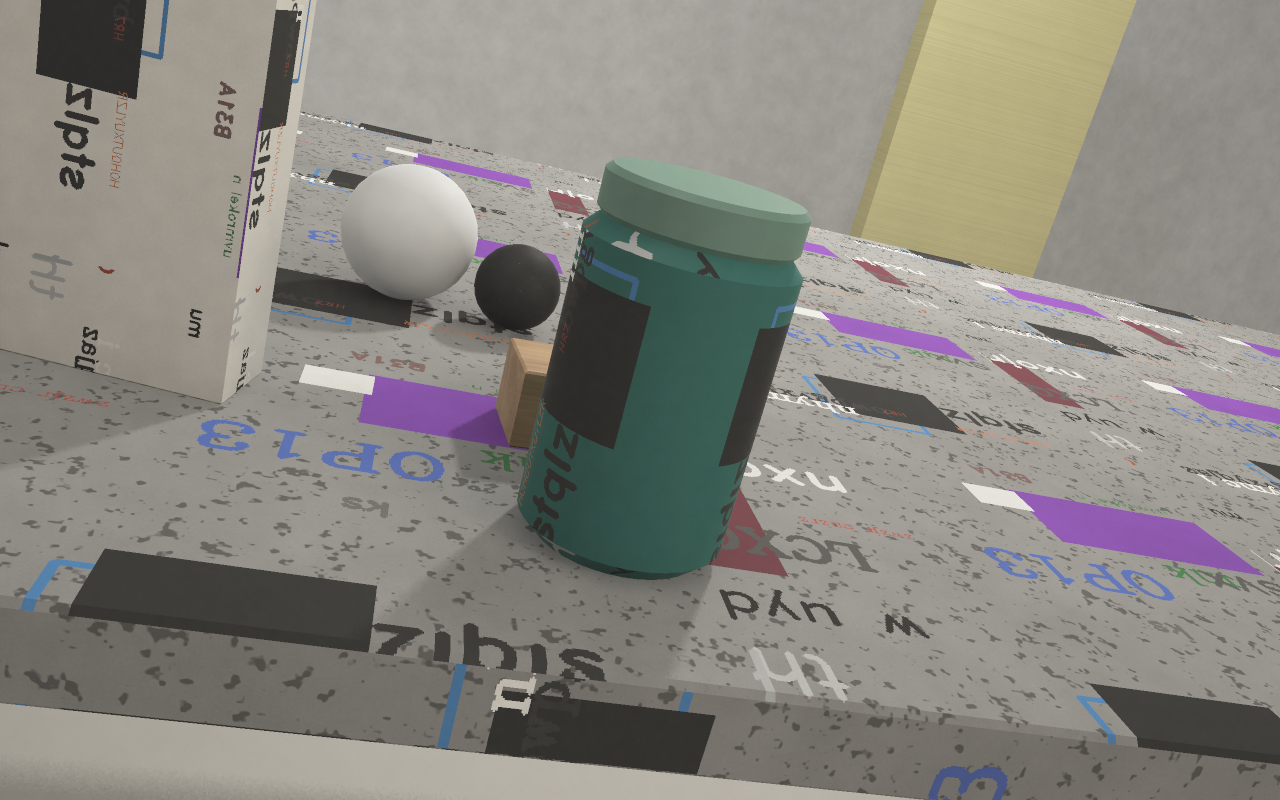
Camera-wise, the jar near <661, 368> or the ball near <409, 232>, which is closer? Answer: The jar sits closer.
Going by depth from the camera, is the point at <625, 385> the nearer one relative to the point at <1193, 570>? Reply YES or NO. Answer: YES
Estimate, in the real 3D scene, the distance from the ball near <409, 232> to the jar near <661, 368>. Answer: I get 24.5 centimetres.
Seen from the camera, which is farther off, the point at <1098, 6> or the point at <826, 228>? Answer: The farther one is the point at <826, 228>.
